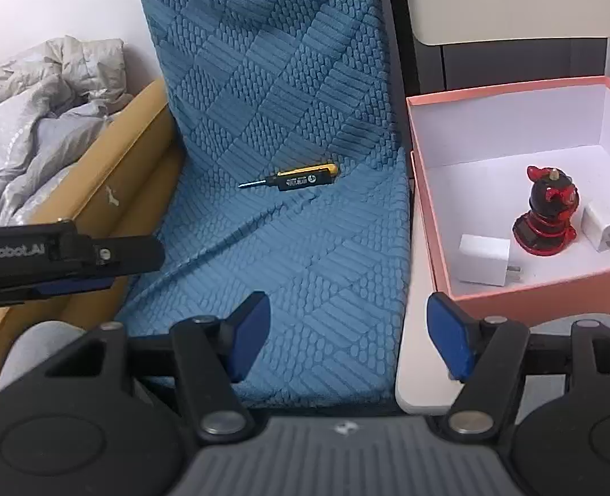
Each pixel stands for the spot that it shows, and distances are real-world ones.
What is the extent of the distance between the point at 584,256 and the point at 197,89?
54.2cm

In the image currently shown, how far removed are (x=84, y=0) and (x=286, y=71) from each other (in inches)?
30.20

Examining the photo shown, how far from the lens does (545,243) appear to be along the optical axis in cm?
39.1

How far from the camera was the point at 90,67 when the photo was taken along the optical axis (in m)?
0.870

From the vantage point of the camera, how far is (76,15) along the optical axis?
881 millimetres

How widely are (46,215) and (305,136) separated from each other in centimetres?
36.4

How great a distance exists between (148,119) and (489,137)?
19.41 inches

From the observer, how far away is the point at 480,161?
517mm

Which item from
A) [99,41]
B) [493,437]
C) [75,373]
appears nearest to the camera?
[493,437]

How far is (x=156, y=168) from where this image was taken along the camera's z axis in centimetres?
63.8

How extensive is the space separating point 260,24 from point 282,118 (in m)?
0.133

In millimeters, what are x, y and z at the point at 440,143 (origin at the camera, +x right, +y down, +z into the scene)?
(171, -132, 505)

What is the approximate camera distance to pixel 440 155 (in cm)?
51.7

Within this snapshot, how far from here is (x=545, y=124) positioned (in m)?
0.466

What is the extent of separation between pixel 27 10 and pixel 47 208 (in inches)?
34.87

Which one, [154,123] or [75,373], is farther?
[154,123]

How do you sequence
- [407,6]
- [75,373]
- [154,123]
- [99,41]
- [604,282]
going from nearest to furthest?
[75,373] < [604,282] < [407,6] < [154,123] < [99,41]

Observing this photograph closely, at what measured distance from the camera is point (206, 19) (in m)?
0.497

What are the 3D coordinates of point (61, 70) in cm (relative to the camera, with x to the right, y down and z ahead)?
(-61.7, -42.0, 85.4)

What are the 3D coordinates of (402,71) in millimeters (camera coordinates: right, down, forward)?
(117, -216, 478)

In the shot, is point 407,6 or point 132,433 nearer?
point 132,433

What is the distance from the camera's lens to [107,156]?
0.541m

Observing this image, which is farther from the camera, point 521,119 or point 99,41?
point 99,41
